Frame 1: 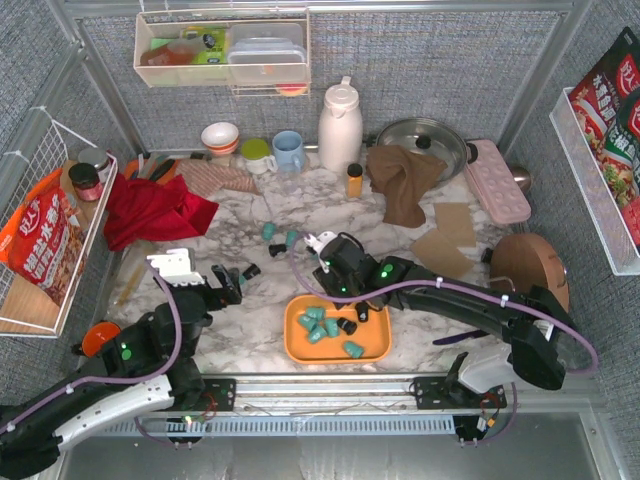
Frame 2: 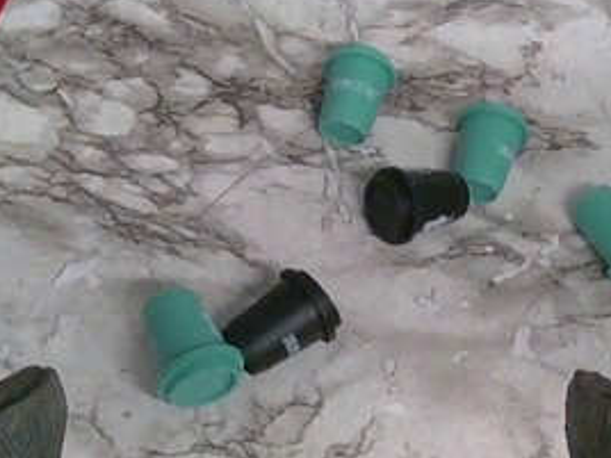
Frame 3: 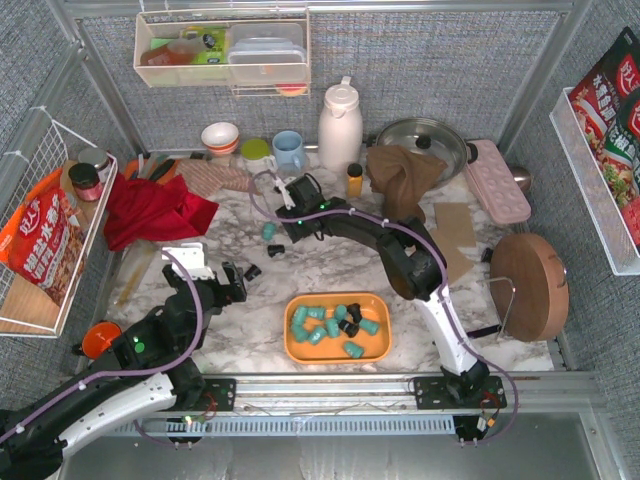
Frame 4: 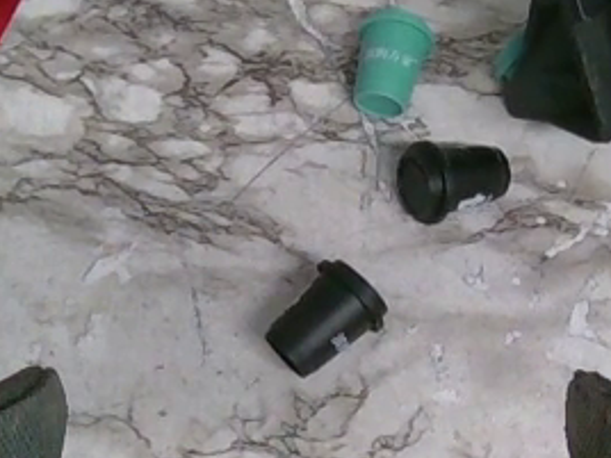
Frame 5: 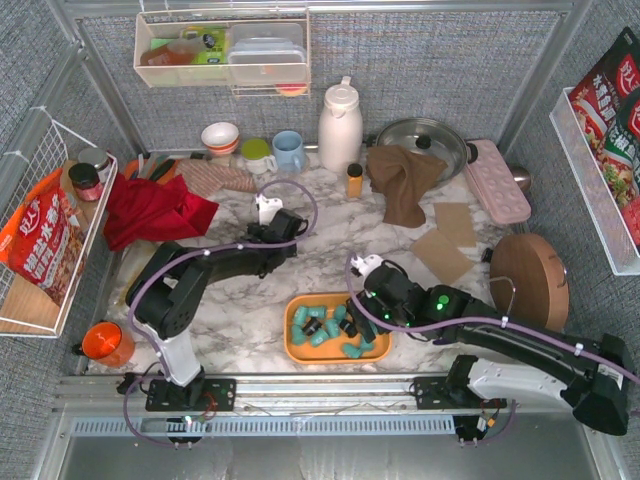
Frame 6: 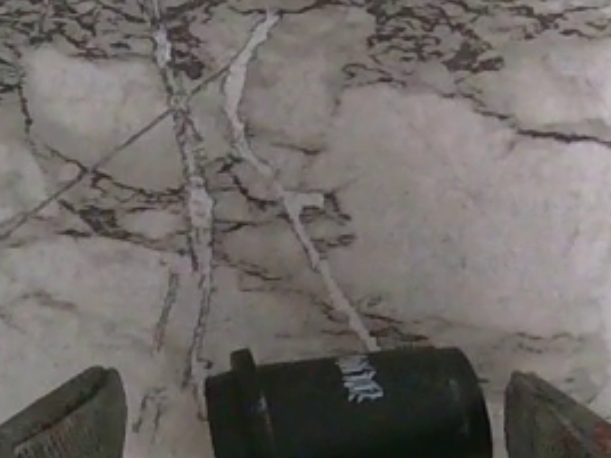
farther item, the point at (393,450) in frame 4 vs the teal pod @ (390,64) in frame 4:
The teal pod @ (390,64) in frame 4
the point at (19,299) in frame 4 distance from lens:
36.2 cm
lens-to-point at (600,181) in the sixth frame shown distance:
16.2 cm
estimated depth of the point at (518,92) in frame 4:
40.8 cm
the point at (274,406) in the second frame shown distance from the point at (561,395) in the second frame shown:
13.3 cm
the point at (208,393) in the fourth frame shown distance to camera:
35.3 cm
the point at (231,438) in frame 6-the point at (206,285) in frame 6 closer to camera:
The point at (231,438) in frame 6
